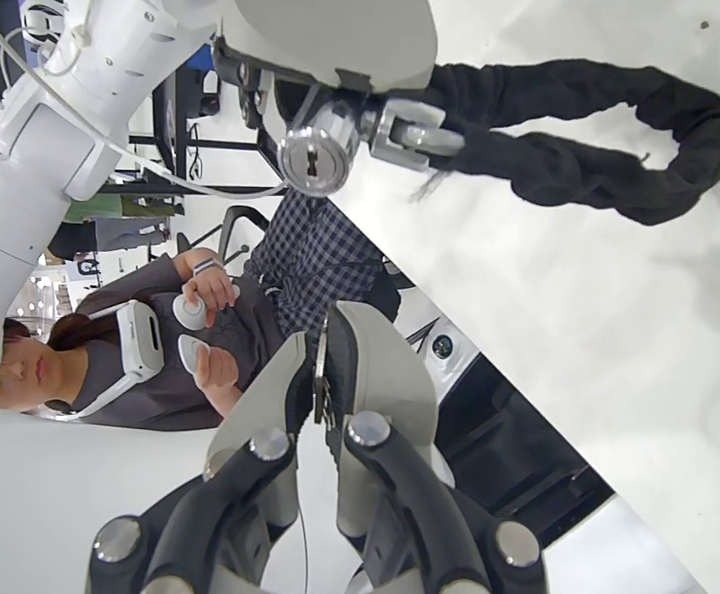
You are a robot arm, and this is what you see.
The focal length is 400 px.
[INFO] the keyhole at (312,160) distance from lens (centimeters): 10.3
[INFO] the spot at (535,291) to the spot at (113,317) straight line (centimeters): 79.7
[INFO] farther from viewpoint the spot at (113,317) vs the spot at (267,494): spot at (113,317)
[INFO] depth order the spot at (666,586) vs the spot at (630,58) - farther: spot at (666,586)
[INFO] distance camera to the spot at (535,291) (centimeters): 36.6
